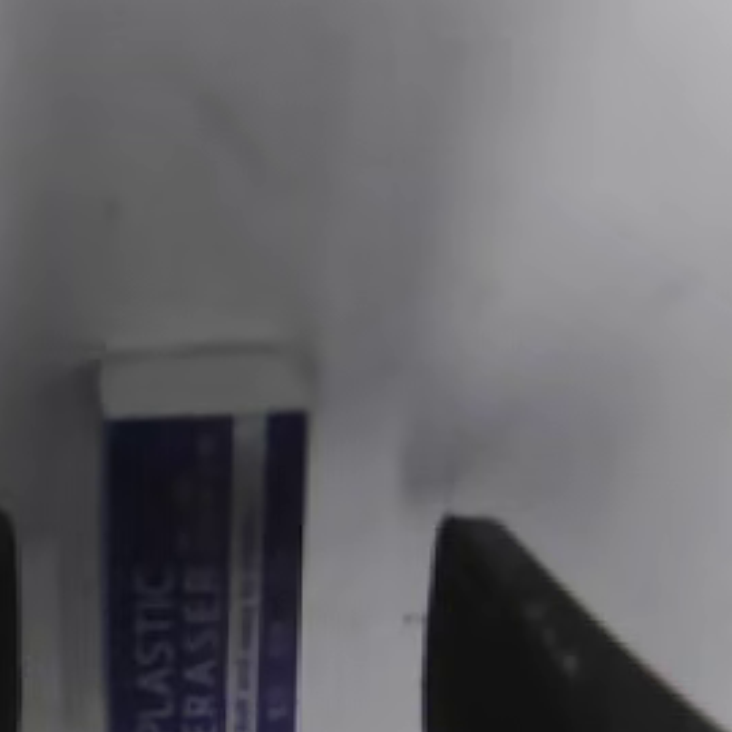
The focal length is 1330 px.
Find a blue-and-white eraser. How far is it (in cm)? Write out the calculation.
Pixel: (202, 428)
Opposite edges: (104, 577), (299, 572)
Size in the image = √((299 − 104)² + (577 − 572)²) = 195 px
Actual size ≈ 1.9 cm
Distance = focal length × actual size / size in the image = 1330 × 1.9 / 195 = 13.0 cm
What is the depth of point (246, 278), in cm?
12.7
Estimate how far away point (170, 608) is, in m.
0.131
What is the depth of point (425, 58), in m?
0.120
